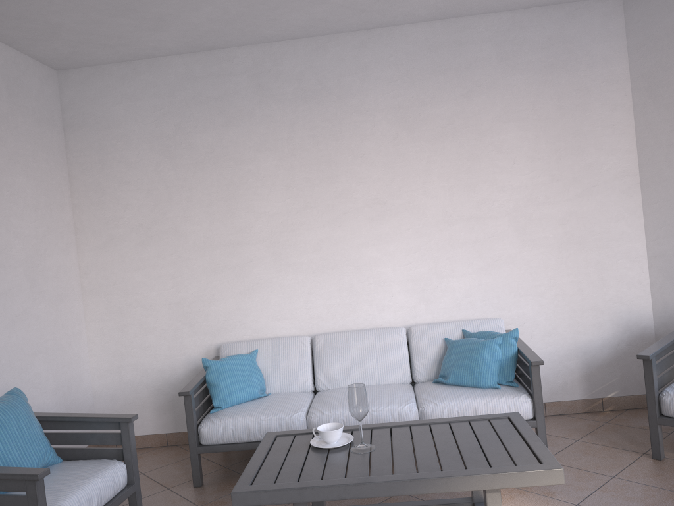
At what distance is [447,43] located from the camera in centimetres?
418

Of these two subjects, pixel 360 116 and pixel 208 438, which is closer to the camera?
pixel 208 438

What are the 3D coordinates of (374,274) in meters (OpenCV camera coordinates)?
(0.28, 0.16, 4.25)

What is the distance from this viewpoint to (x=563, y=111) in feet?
13.5

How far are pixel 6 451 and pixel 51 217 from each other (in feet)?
6.24

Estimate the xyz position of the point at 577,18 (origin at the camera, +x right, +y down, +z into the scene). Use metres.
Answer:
(1.69, -1.65, 4.11)

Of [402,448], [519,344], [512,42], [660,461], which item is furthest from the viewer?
[512,42]

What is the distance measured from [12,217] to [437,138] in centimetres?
288

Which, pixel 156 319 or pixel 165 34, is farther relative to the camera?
pixel 156 319

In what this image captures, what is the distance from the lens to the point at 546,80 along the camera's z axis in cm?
413

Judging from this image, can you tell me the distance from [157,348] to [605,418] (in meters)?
3.25

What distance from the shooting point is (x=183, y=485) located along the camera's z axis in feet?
11.8

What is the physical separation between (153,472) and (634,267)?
360cm

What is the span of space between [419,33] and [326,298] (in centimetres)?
202

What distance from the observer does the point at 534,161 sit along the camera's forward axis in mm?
4151

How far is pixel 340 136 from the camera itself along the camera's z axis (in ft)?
13.9

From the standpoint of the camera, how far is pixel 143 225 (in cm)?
438

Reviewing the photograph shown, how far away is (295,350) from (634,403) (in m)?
2.43

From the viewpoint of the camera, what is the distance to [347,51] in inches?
167

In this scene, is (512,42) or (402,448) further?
(512,42)

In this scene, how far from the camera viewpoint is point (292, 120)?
4274 millimetres

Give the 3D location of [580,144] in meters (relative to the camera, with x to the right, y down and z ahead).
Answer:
(1.72, -0.77, 4.12)

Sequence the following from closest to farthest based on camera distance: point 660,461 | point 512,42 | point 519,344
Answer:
point 660,461 < point 519,344 < point 512,42
